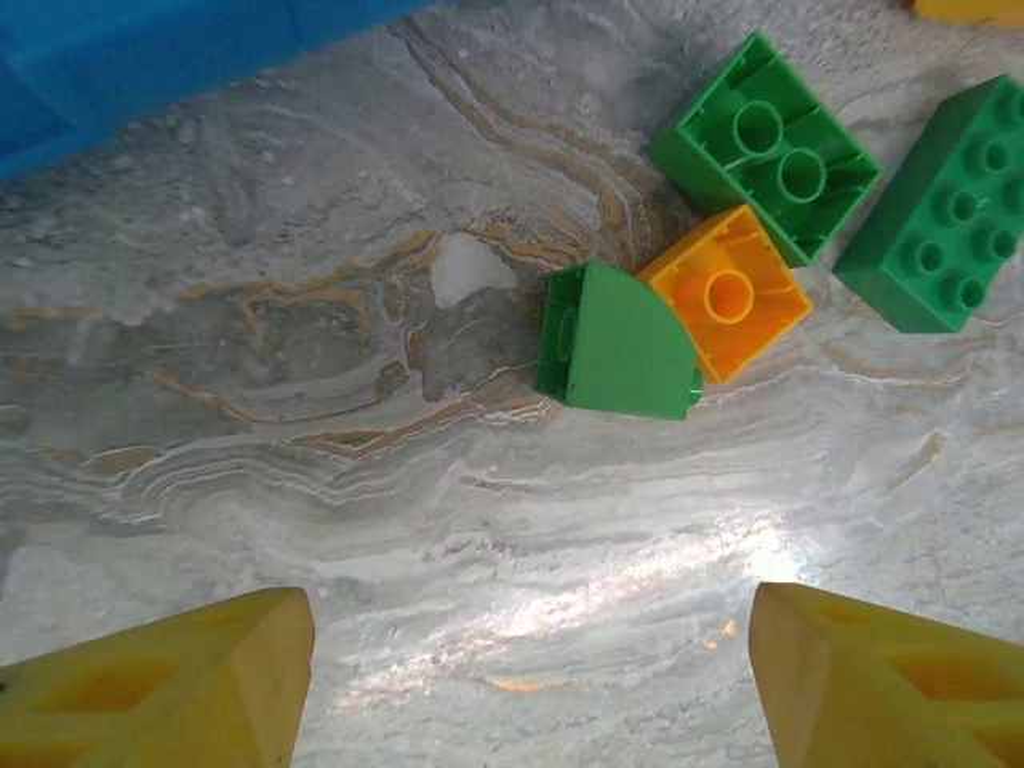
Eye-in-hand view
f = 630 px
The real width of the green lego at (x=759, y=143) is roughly 3 centimetres.
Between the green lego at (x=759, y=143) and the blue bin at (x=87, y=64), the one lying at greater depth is the green lego.
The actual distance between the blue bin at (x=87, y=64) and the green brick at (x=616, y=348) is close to 11 centimetres.
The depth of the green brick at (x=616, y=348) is 14 centimetres.
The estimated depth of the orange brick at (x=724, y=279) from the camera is 15 centimetres.
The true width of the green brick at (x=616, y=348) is 4 centimetres.
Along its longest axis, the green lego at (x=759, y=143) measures 5 centimetres.
